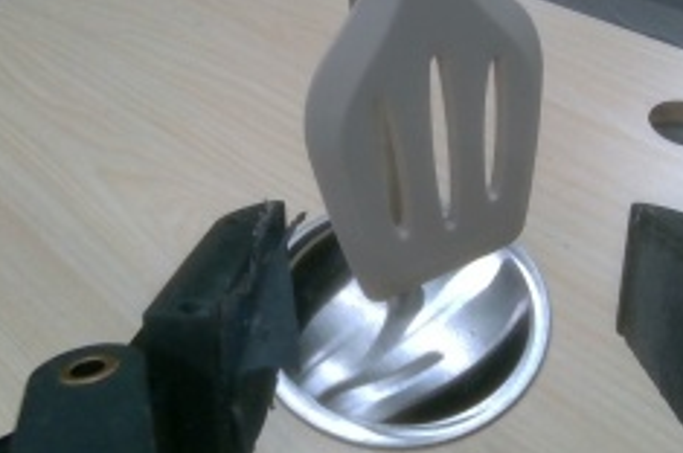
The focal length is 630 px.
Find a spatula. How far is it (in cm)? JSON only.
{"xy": [437, 24], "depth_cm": 17.9}
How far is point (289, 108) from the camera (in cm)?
42.9
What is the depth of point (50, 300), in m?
0.322
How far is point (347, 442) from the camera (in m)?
0.269
